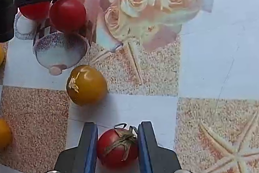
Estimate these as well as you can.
Question: How wide do my fingers need to spread to hold the yellow tomato near <86, 85>, in cm?
Answer: Roughly 2.2 centimetres

Question: Order the yellow tomato near <86, 85> and the stemmed red tomato near <118, 148> by distance to the camera: which is closest?
Answer: The stemmed red tomato

Question: Distance of the checked tablecloth near <233, 44> from the lens, in cm?
Answer: Roughly 11.8 centimetres

